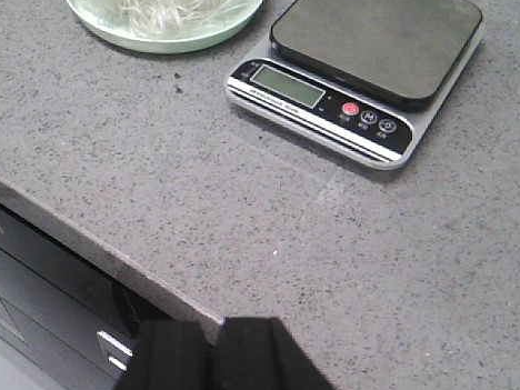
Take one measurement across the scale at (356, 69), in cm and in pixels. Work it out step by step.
True span ≈ 14.0 cm
Edges: (280, 17), (443, 98)
Apparent span = √((443 - 280)² + (98 - 17)²) = 182 px
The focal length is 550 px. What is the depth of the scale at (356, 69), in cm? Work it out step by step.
Depth = focal length · true span / apparent span = 550 · 14.0 / 182 = 42.3 cm
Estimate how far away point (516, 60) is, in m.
0.473
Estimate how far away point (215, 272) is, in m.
0.347
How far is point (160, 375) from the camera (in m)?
0.092
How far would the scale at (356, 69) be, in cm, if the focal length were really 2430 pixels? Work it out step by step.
Depth = focal length · true span / apparent span = 2430 · 14.0 / 182 = 186.9 cm
